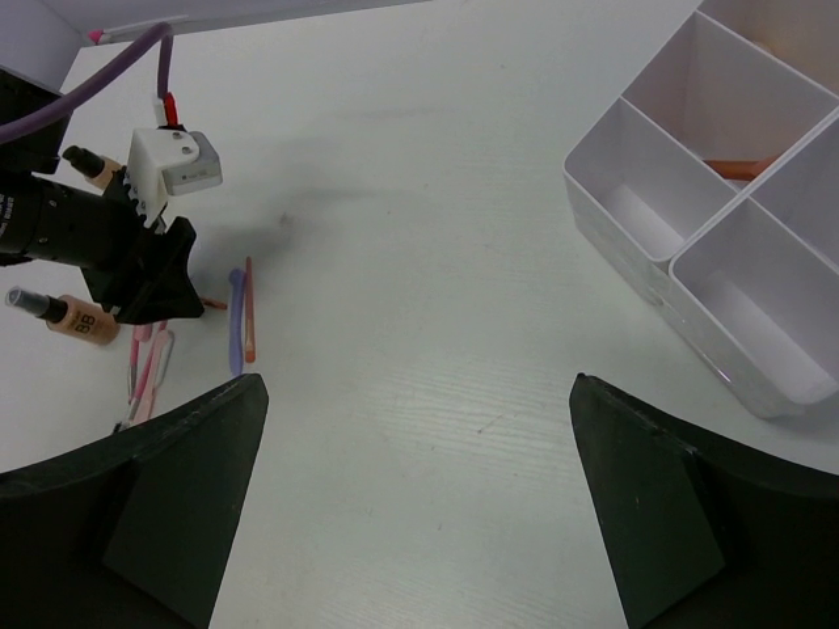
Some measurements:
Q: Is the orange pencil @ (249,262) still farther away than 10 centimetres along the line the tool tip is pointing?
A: yep
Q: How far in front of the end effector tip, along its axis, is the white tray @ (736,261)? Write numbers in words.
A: fourteen centimetres
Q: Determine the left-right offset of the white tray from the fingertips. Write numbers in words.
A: nineteen centimetres to the right
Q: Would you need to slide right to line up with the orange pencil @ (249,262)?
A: nope
